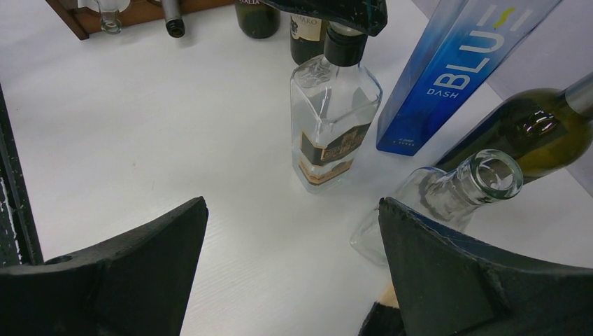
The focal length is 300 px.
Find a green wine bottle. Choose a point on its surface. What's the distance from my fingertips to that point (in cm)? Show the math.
Where the fingertips would meet: pixel (291, 203), depth ≈ 15.0 cm
Green wine bottle: pixel (538, 127), depth ≈ 23.9 cm
Forward = object depth - fingertip depth = 23.9 - 15.0 = 8.9 cm
Right of the fingertips ≈ 19.5 cm
Down from the fingertips ≈ -5.0 cm
Distance = √(forward² + right² + down²) = √(8.9² + 19.5² + (-5.0)²) = 22.0 cm
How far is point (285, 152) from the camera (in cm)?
44.5
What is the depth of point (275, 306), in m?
0.370
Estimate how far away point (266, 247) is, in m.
0.395
